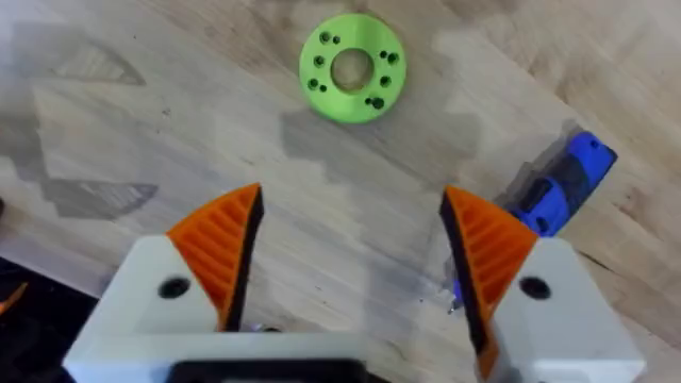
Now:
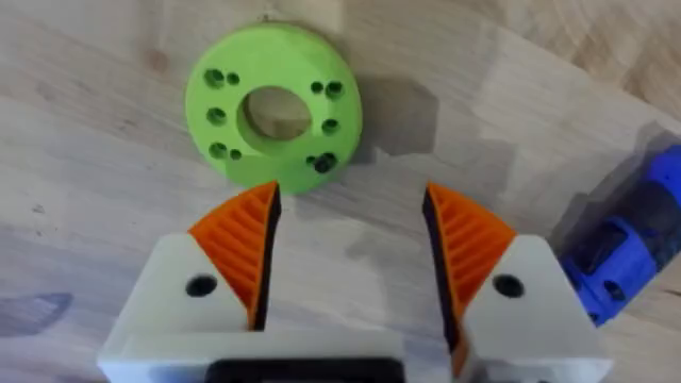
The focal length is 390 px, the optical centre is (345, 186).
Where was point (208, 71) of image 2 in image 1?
[323, 33]
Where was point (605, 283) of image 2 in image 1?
[537, 218]
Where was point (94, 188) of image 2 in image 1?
[212, 103]
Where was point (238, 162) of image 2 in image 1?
[323, 94]
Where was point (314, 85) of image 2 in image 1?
[382, 53]
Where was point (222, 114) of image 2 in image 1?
[324, 60]
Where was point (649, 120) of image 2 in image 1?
[570, 118]
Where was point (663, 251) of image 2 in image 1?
[572, 197]
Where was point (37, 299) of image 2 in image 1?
[131, 187]
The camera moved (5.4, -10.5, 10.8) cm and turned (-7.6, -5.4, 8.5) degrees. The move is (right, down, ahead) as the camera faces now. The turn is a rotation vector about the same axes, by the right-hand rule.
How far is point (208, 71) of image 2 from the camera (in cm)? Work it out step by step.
Match in image 1: (323, 33)
Lens distortion: small
Without the rotation = (323, 33) rotated by (7.6, 5.4, -8.5) degrees = (332, -27)
Parallax in x = 332 − 208 = 124 px
Pixels from centre = 332 − 345 = -13 px
Depth = (focal length × move right − pixels from centre × move ahead) ÷ parallax = (390 × 5.4 − (-13) × 10.8) ÷ 124 = (2106 − (-140.4)) ÷ 124 = 2246.4 ÷ 124 = 18.1 cm
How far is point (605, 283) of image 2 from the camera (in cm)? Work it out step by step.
Match in image 1: (537, 218)
Lens distortion: small
Without the rotation = (537, 218) rotated by (7.6, 5.4, -8.5) degrees = (584, 133)
Parallax in y = 133 − 283 = -150 px
Pixels from centre = 133 − 186 = -53 px
Depth = (focal length × move down − pixels from centre × move ahead) ÷ parallax = (390 × (-10.5) − (-53) × 10.8) ÷ (-150) = (-4095 − (-572.4)) ÷ (-150) = -3522.6 ÷ (-150) = 23.5 cm
